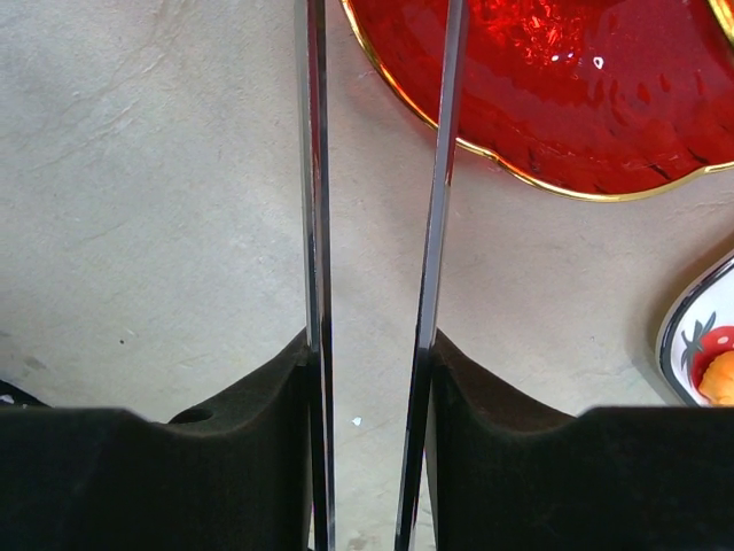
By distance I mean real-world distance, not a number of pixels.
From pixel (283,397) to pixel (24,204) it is 16.8 cm.
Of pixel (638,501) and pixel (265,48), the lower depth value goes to pixel (638,501).
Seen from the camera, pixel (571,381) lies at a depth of 26.3 cm.
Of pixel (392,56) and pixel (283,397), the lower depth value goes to pixel (283,397).
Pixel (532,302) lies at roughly 23.5 cm from the camera.
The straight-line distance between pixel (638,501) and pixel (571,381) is 25.6 cm.
